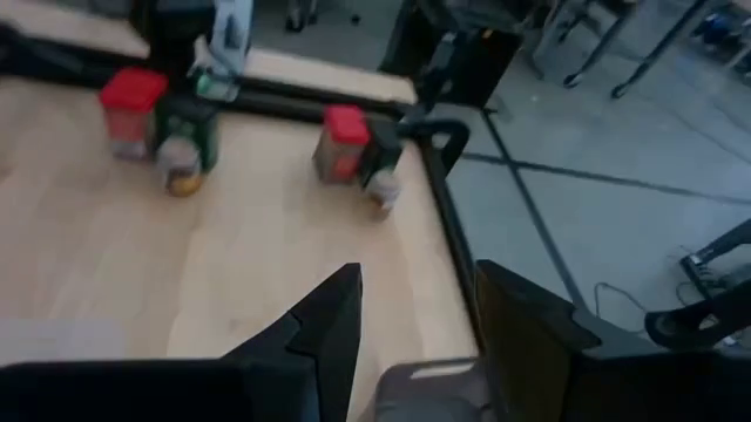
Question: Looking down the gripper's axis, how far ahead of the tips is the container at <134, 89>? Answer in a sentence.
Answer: Moving straight along its axis, the tool tip reaches the level of the container at <134, 89> after 31.4 cm.

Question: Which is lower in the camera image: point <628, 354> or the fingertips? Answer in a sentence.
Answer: Point <628, 354> is lower in the camera image.

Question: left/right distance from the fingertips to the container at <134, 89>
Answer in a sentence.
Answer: Compared with the fingertips, the container at <134, 89> sits off to the side by 26.4 cm left.

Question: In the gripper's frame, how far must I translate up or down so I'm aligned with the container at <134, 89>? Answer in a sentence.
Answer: In the gripper's frame, the vertical correction needed to align with the container at <134, 89> is 3.8 cm up.

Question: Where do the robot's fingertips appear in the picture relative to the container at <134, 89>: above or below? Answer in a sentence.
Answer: In the picture, the robot's fingertips are below the container at <134, 89>.

